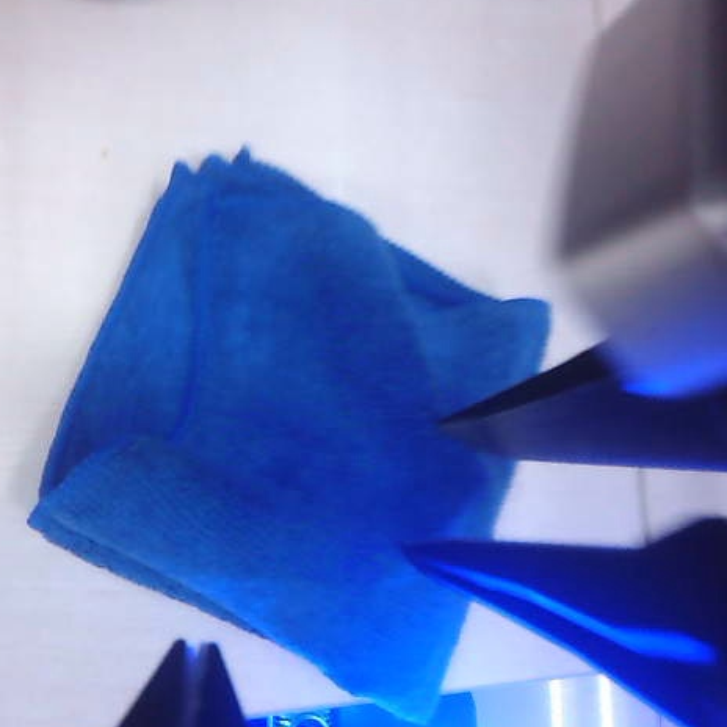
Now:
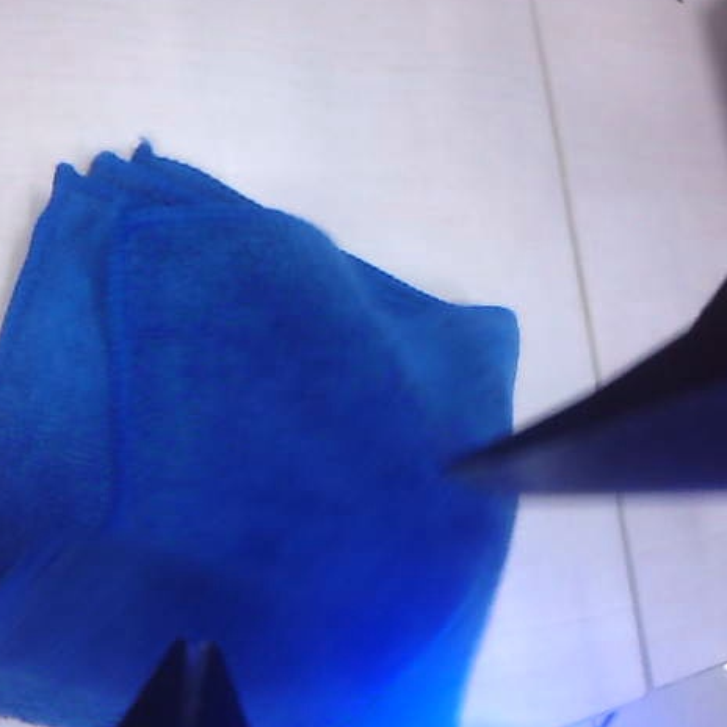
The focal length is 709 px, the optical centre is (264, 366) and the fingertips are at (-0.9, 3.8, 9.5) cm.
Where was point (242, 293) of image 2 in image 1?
[295, 267]
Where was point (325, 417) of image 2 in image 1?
[347, 374]
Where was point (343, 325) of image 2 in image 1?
[372, 298]
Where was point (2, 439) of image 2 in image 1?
[115, 363]
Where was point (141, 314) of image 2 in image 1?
[219, 278]
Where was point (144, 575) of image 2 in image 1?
[190, 476]
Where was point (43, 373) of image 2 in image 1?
[149, 318]
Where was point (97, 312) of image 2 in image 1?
[191, 276]
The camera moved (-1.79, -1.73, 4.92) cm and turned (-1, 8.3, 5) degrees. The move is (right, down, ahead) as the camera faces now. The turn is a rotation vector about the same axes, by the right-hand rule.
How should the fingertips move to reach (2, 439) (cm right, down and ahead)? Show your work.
Match in image 1: (115, 363)
Lens distortion: small
Without the rotation = (115, 363) rotated by (1, -8.3, -5) degrees = (3, 368)
Disparity in y = 368 − 439 = -71 px
Pixels from centre = 368 − 366 = 2 px
Depth = (focal length × move down − pixels from centre × move ahead) / disparity = (709 × (-1.73) − 2 × 4.92) / (-71) = (-1226.57 − 9.84) / (-71) = -1236.41 / (-71) = 17.4 cm
Right of the camera = (x − centre x) × depth / focal length = (2 − 264) × 17.4 / 709 = -6.4 cm
Down from the camera = (y − centre y) × depth / focal length = (439 − 366) × 17.4 / 709 = 1.8 cm
From the fingertips = (right, down, depth) − fingertips = (-6.4, 1.8, 17.4) − (-0.9, 3.8, 9.5) = (-5.5, -2.0, 7.9) cm
Is that point where the fingertips would close? no
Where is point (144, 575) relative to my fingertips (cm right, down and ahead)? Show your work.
Match in image 1: (190, 476)
Lens distortion: small
Without the rotation = (190, 476) rotated by (1, -8.3, -5) degrees = (94, 477)
Disparity in y = 477 − 575 = -98 px
Pixels from centre = 477 − 366 = 111 px
Depth = (focal length × move down − pixels from centre × move ahead) / disparity = (709 × (-1.73) − 111 × 4.92) / (-98) = (-1226.57 − 546.12) / (-98) = -1772.69 / (-98) = 18.1 cm
Right of the camera = (x − centre x) × depth / focal length = (144 − 264) × 18.1 / 709 = -3.1 cm
Down from the camera = (y − centre y) × depth / focal length = (575 − 366) × 18.1 / 709 = 5.3 cm
From the fingertips = (right, down, depth) − fingertips = (-3.1, 5.3, 18.1) − (-0.9, 3.8, 9.5) = (-2.2, 1.5, 8.6) cm
Is that point where the fingertips would close? no
